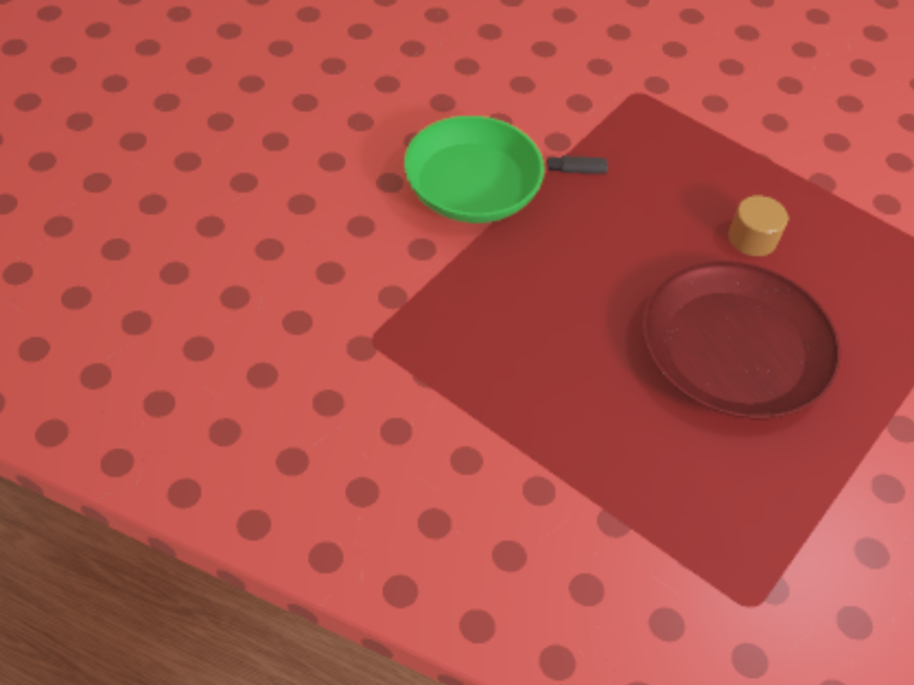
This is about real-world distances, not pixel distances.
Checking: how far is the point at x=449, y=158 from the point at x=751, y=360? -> 30 cm
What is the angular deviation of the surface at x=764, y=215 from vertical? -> 90 deg
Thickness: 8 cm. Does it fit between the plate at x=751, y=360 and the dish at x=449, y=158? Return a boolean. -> true
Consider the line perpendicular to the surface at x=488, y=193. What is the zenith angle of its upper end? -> 0 deg
